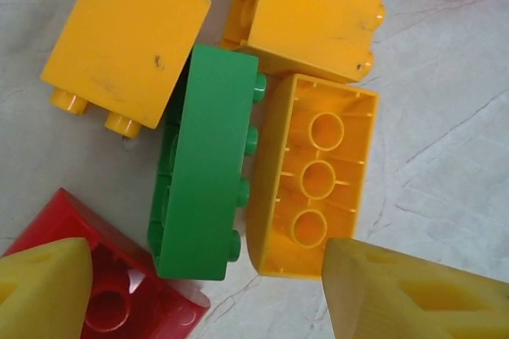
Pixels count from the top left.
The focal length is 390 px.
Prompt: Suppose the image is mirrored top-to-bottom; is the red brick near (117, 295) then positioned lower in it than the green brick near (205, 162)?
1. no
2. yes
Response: 1

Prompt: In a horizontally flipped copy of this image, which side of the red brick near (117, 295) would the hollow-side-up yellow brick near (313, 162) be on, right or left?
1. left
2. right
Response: 1

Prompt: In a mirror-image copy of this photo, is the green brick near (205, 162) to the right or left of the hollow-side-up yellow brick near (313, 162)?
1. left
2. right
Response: 2

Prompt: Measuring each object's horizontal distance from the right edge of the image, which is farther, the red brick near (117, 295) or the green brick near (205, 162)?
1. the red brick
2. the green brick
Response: 1

